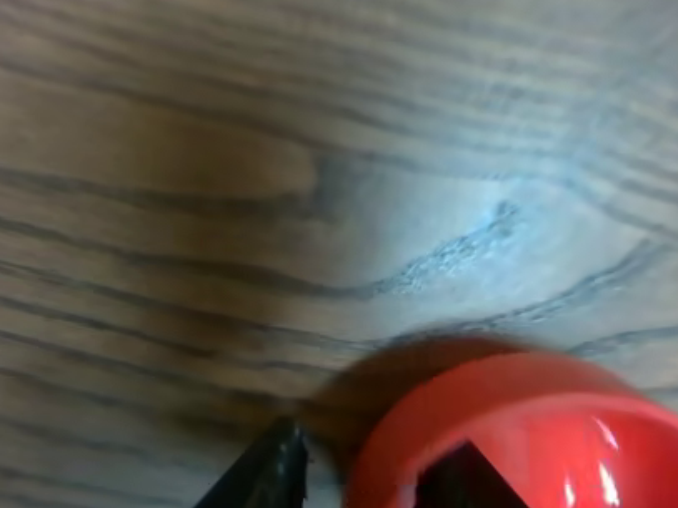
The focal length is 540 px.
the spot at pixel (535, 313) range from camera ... 10.2 cm
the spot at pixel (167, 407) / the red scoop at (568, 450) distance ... 7.6 cm
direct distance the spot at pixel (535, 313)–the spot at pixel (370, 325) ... 3.2 cm
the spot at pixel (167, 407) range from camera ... 10.3 cm
